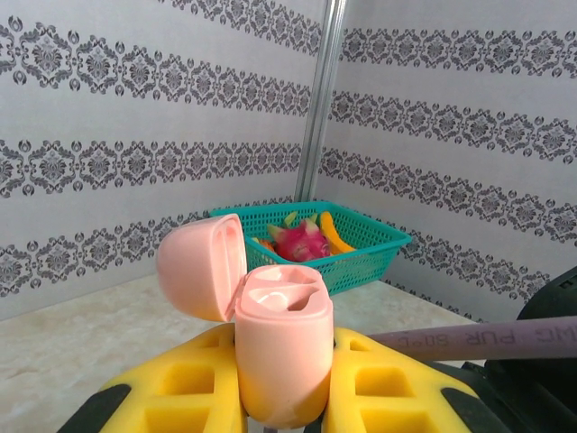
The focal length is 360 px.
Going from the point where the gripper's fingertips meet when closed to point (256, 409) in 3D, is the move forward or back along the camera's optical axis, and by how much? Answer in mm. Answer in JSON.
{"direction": "back", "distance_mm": 31}

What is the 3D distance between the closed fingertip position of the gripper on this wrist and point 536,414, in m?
0.109

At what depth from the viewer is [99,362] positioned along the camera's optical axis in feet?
1.390

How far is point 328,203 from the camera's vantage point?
88.3 cm

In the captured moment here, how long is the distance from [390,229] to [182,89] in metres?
0.496

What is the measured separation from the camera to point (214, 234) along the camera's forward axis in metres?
0.081

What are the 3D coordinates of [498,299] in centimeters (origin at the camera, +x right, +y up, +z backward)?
(42.7, -15.7, -69.5)

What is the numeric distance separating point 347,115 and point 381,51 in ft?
0.498

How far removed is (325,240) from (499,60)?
451 mm

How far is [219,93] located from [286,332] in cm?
63.4

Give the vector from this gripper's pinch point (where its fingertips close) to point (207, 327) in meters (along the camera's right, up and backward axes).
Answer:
(-0.110, -0.124, -0.423)

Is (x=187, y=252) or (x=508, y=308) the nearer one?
(x=187, y=252)

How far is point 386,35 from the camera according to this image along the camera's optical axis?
748 millimetres

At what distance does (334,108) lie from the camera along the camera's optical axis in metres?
0.849

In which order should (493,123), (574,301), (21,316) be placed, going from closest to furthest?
(574,301), (21,316), (493,123)

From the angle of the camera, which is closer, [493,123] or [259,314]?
[259,314]

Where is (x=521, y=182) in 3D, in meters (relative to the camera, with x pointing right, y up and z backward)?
(0.437, 0.067, -0.642)

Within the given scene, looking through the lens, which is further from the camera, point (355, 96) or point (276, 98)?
point (355, 96)

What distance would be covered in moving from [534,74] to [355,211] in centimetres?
43.1

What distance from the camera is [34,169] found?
445 millimetres

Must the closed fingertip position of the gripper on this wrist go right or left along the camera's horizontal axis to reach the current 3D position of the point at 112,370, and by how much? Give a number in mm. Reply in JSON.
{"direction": "left", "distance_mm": 202}

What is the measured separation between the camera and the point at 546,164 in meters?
0.615

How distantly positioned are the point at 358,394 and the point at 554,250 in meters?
0.730

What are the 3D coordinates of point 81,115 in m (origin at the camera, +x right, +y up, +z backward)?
(-0.268, 0.138, -0.470)

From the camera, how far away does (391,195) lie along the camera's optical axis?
31.48 inches

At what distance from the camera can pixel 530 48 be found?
0.603 metres

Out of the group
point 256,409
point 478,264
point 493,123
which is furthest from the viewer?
point 478,264
